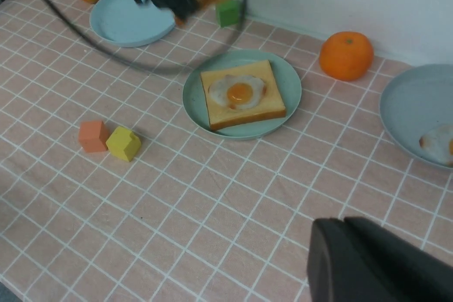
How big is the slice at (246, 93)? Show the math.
Physical size ≈ 11.1 cm
Opposite edges: (206, 101), (277, 88)
Apparent size = √((277 − 206)² + (101 − 88)²) = 72 px
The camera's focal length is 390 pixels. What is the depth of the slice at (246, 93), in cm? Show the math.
Depth = focal length × physical size ÷ apparent size = 390 × 11.1 ÷ 72 = 60.1 cm
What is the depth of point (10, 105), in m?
0.71
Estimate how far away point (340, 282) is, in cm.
8.4
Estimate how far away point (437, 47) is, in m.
0.59
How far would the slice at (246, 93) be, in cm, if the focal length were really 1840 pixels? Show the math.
Depth = focal length × physical size ÷ apparent size = 1840 × 11.1 ÷ 72 = 283.7 cm
